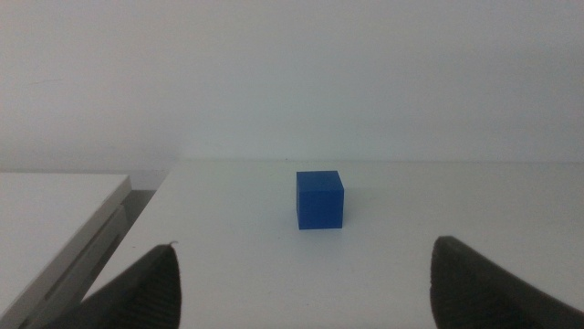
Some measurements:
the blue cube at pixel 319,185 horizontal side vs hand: right
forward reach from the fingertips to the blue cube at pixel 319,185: 0.311 metres
